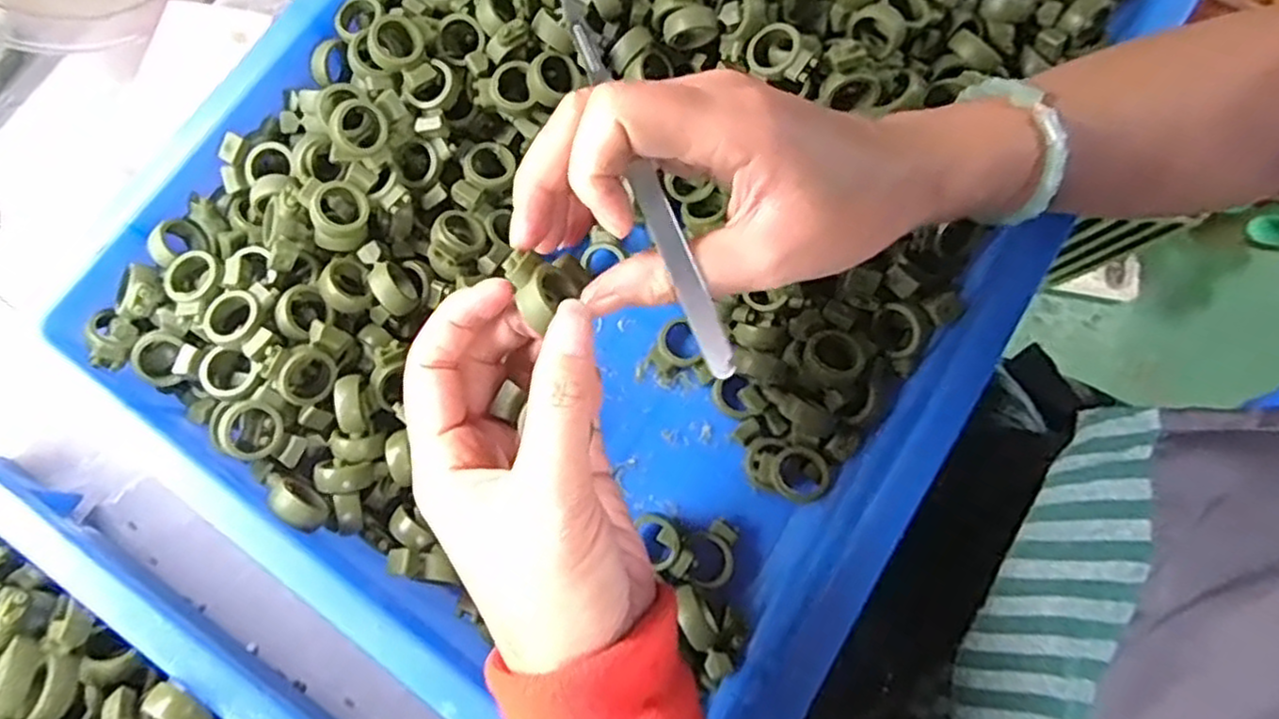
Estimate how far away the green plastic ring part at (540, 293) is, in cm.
25.4
